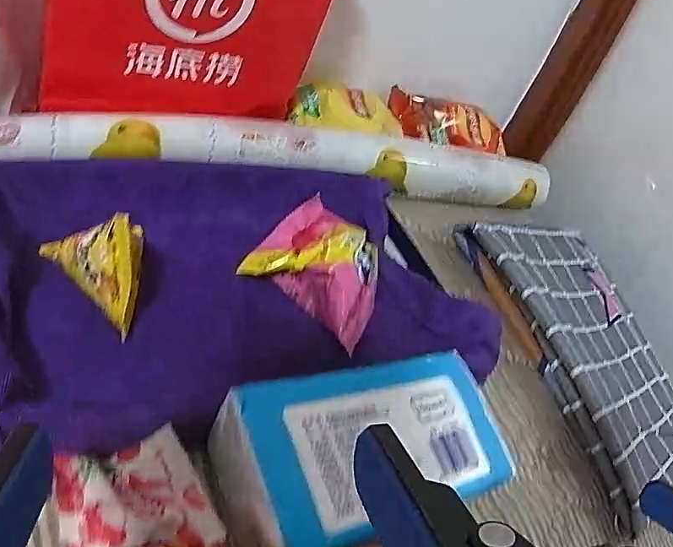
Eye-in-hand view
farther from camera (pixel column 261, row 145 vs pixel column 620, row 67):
Pixel column 620, row 67
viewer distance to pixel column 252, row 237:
39.7 centimeters
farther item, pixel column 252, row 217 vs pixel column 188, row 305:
Pixel column 252, row 217
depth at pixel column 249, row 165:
41.3 centimeters
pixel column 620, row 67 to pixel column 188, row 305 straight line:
71.2 centimeters
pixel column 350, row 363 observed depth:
35.4 centimeters
